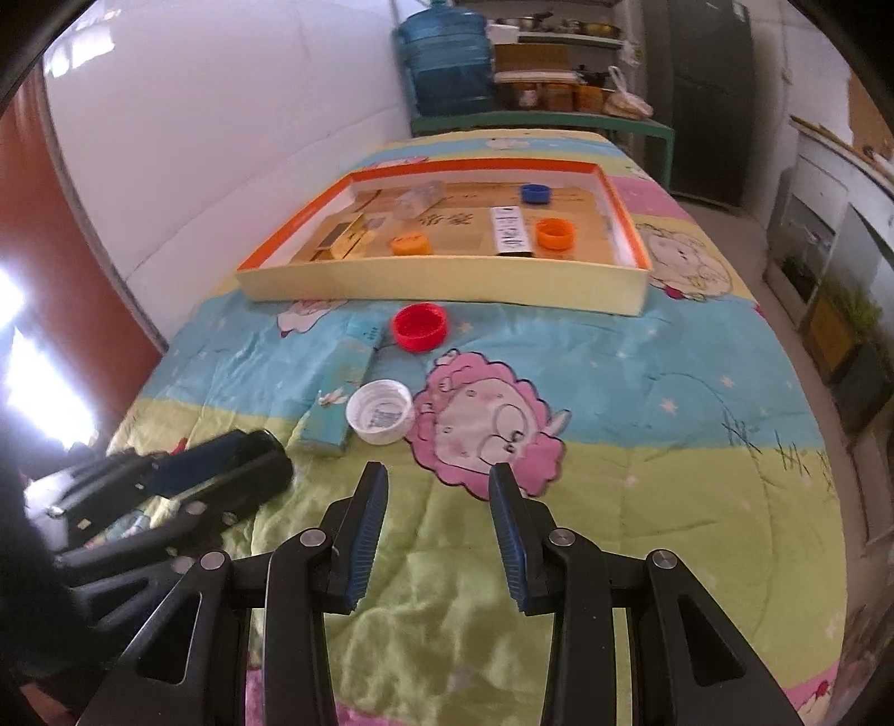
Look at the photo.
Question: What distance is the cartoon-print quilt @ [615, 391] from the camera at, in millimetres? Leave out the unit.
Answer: 152

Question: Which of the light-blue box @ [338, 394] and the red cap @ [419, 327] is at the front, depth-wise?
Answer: light-blue box

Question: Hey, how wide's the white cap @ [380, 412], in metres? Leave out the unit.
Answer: 0.031

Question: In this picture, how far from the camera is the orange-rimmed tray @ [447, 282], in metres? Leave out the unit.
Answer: 0.201

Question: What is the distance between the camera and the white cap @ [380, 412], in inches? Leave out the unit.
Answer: 6.2

